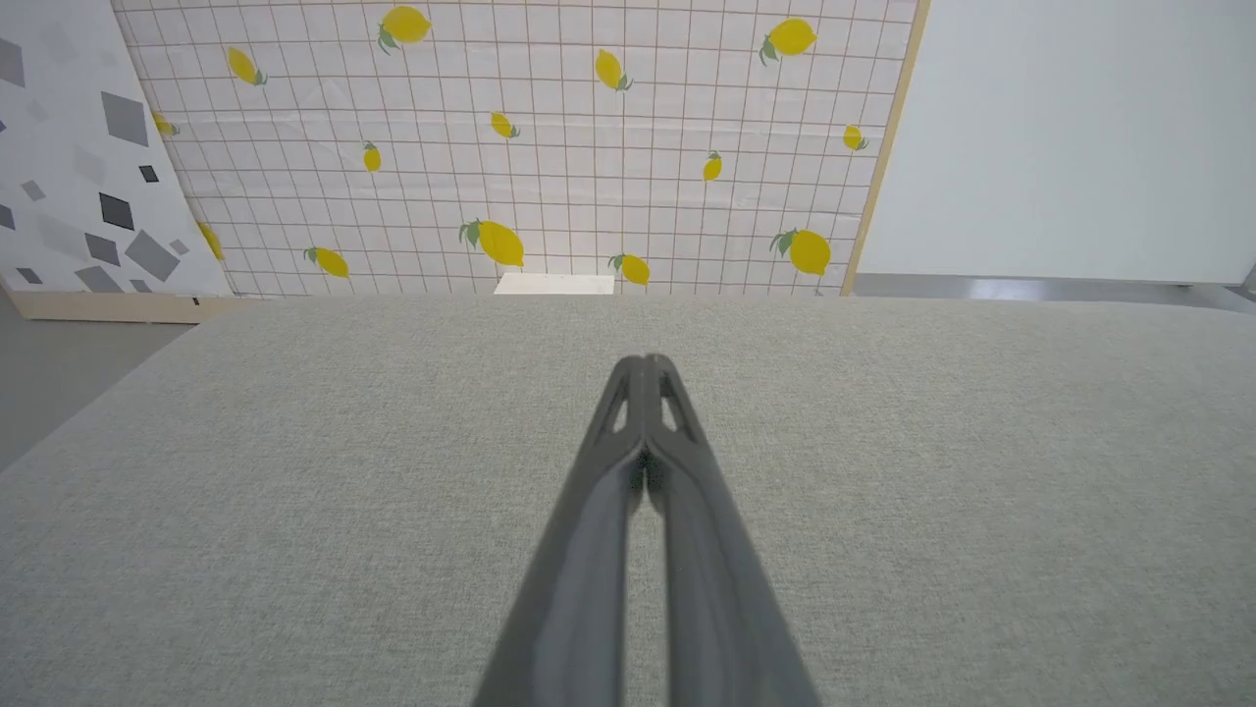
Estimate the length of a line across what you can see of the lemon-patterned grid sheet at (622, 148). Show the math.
Actual span ≈ 122.6 cm
Edge pixels: (169, 148), (879, 148)
Apparent span = 879 − 169 = 710 px
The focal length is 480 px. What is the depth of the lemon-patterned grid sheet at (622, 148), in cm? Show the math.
Distance from the camera = focal length × actual span ÷ apparent span = 480 × 122.6 ÷ 710 = 82.9 cm
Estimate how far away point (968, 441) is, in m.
0.260
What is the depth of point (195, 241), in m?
0.896
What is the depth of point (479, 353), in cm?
32.8
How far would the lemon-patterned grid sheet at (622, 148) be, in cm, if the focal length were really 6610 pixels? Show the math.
Distance from the camera = focal length × actual span ÷ apparent span = 6610 × 122.6 ÷ 710 = 1141.4 cm
